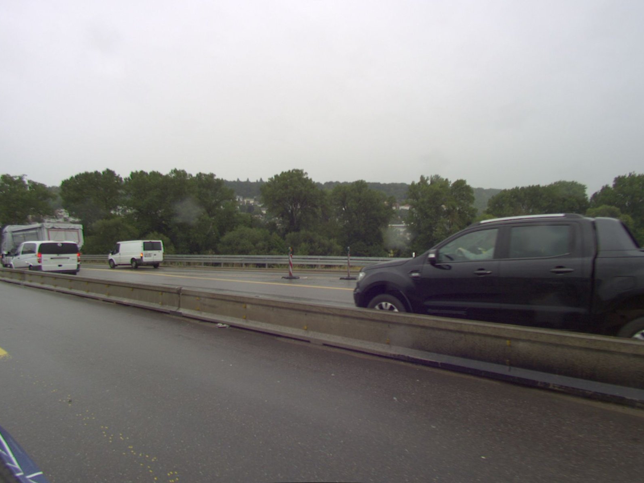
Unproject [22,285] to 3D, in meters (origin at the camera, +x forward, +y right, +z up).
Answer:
(16.18, -12.11, -1.72)

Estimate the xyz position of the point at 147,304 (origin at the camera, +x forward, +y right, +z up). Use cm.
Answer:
(950, -413, -146)

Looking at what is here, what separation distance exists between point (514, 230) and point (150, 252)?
90.7 ft

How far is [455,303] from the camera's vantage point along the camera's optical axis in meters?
5.91

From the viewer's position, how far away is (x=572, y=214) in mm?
4714

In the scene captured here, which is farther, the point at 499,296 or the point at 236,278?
the point at 236,278

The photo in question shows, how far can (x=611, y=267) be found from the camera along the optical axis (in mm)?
4373

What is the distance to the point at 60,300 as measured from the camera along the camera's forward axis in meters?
12.1

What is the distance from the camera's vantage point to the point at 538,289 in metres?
4.84

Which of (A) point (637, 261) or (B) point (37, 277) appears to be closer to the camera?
(A) point (637, 261)

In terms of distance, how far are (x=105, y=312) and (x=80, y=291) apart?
234 cm

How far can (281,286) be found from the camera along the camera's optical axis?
15.9m

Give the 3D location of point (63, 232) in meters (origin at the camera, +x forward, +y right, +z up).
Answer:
(28.20, -18.22, 0.63)

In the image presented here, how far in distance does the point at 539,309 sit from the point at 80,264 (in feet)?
65.8

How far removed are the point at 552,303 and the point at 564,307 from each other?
13 cm

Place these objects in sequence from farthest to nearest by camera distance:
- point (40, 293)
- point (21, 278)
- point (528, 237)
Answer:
1. point (21, 278)
2. point (40, 293)
3. point (528, 237)

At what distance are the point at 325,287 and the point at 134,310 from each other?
23.8ft

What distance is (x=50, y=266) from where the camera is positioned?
59.4 ft

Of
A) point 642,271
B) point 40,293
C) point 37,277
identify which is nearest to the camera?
point 642,271

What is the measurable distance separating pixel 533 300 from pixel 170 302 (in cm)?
726

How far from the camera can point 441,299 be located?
5.83 meters

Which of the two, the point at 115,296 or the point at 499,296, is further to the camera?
the point at 115,296

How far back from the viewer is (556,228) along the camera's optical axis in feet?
16.0
